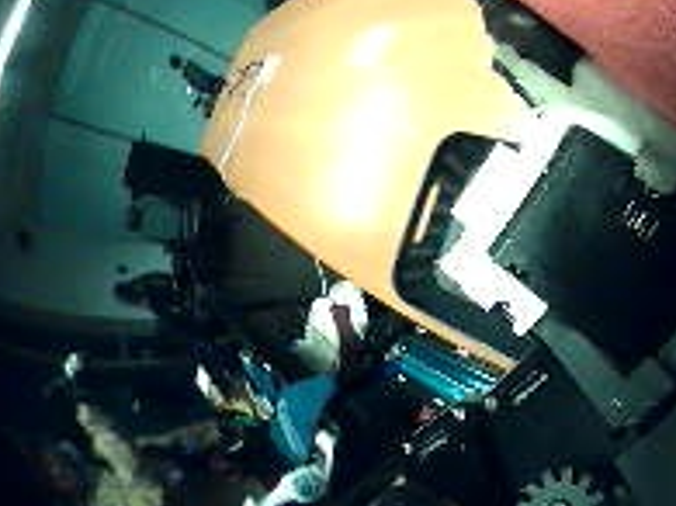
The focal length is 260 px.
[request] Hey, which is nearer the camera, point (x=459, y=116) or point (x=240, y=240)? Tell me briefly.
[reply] From the camera's viewpoint, the closer of point (x=459, y=116) and point (x=240, y=240) is point (x=459, y=116).
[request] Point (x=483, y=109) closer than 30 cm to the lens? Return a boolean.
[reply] false
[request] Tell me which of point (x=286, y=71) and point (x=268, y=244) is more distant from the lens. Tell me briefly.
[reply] Of the pair point (x=286, y=71) and point (x=268, y=244), the one farther out is point (x=268, y=244).
